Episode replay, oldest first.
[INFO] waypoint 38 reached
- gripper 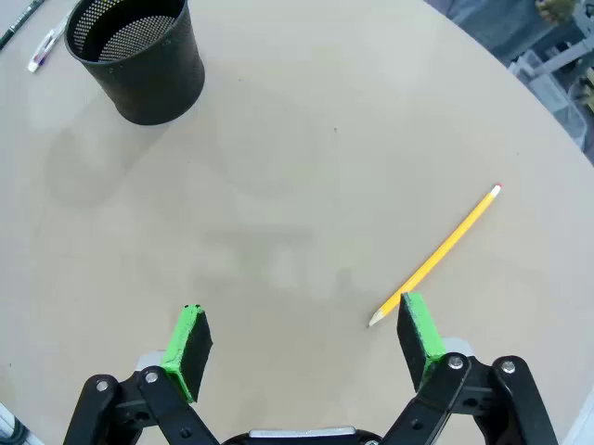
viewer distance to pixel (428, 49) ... 0.284 metres
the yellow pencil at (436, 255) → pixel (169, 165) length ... 0.224 metres
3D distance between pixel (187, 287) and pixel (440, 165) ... 0.231 metres
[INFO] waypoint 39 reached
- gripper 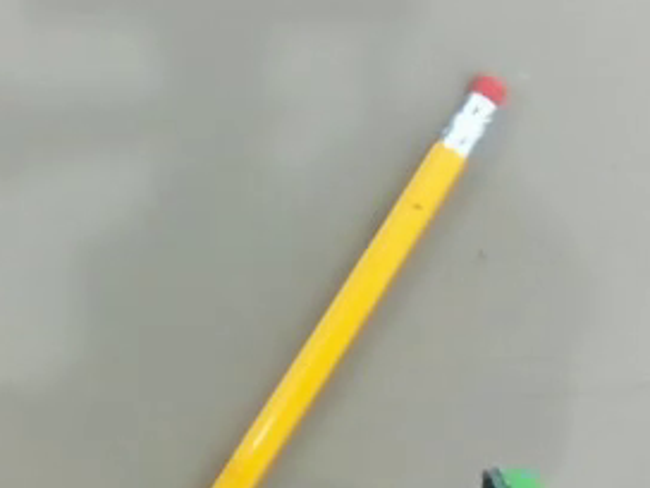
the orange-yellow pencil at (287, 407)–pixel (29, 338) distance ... 0.056 metres
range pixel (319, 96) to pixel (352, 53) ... 0.011 metres
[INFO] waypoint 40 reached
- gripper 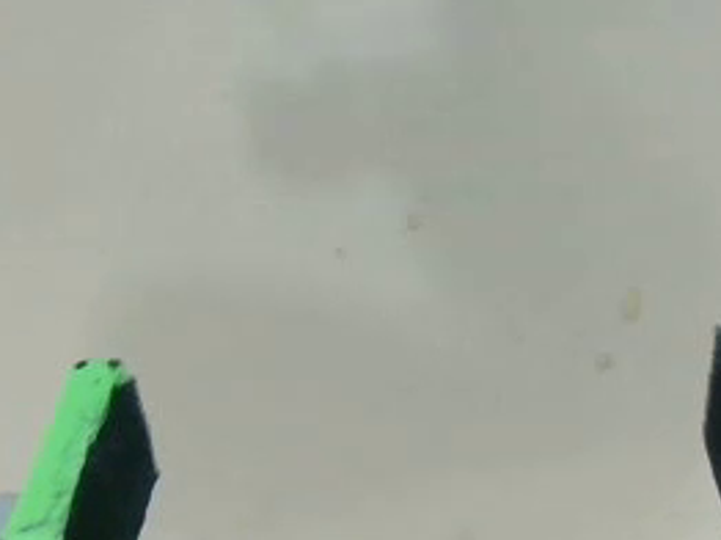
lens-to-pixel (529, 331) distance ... 0.332 metres
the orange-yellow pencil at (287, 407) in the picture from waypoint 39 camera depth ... 0.179 metres
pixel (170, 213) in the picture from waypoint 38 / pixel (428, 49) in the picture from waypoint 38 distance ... 0.283 metres
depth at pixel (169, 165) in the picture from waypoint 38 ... 0.240 metres
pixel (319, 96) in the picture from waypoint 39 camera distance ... 0.173 metres
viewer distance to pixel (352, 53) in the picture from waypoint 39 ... 0.173 metres
